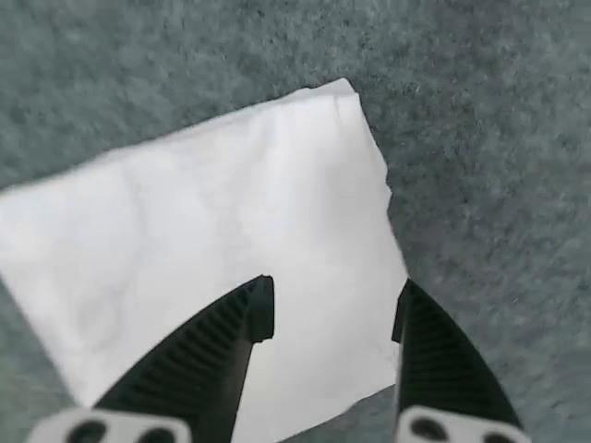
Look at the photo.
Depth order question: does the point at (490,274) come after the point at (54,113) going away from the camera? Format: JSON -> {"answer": true}
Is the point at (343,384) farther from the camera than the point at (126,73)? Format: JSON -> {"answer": true}
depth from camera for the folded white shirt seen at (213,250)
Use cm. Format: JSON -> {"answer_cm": 20.0}
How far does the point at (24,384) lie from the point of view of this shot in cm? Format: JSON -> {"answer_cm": 19.3}
